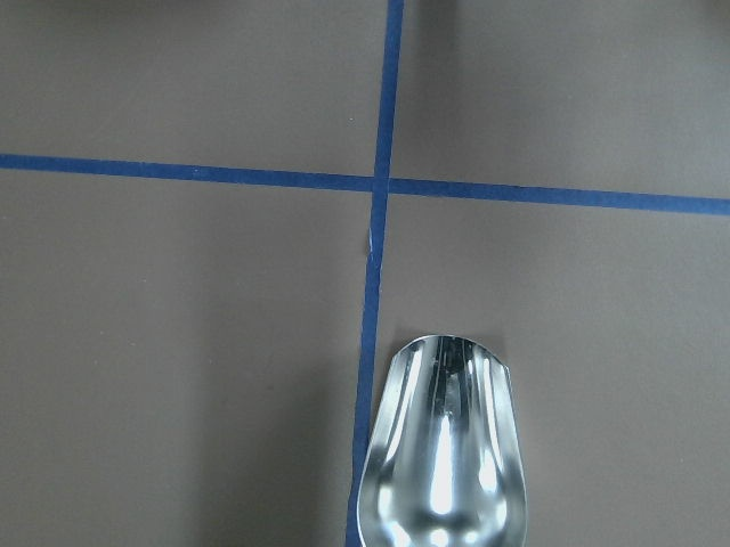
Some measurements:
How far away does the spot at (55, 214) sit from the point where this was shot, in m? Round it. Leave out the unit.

0.36

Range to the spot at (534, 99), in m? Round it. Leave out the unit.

0.33

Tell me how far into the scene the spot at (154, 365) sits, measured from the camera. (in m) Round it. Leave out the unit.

0.35

